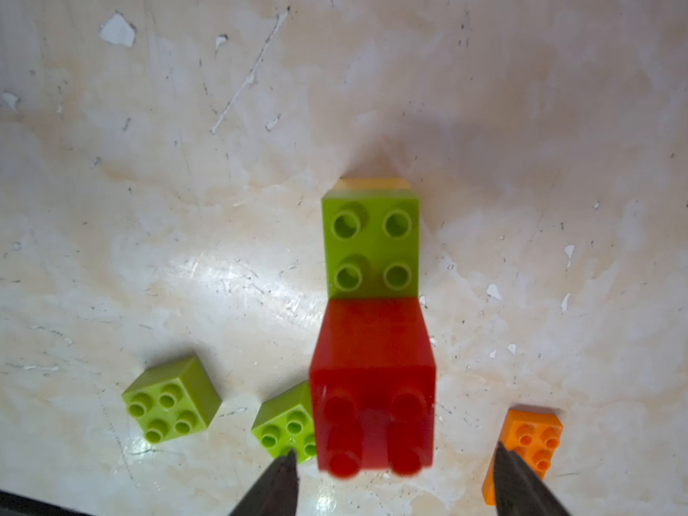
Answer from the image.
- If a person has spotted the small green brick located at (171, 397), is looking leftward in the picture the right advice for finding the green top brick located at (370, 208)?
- no
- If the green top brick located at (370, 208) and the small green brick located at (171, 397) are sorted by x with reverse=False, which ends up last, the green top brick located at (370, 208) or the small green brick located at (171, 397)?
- the green top brick
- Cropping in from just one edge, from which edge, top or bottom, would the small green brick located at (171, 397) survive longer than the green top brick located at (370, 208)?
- top
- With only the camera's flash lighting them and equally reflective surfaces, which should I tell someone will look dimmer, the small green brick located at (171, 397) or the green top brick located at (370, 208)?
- the small green brick
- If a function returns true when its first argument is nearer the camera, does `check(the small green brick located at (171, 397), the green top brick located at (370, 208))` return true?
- no
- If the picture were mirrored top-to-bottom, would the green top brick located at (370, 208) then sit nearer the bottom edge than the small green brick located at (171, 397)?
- yes
